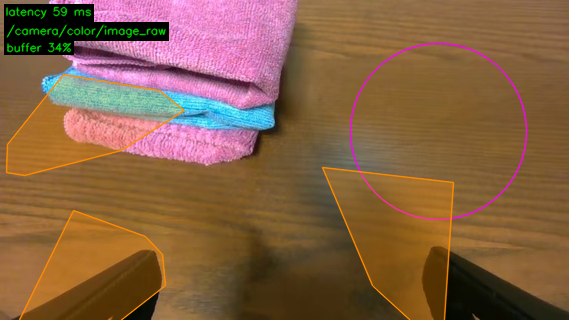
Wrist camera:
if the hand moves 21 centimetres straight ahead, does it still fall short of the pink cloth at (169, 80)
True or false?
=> False
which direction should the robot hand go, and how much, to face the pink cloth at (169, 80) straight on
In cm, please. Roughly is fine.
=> Left: 8 centimetres; up: 4 centimetres
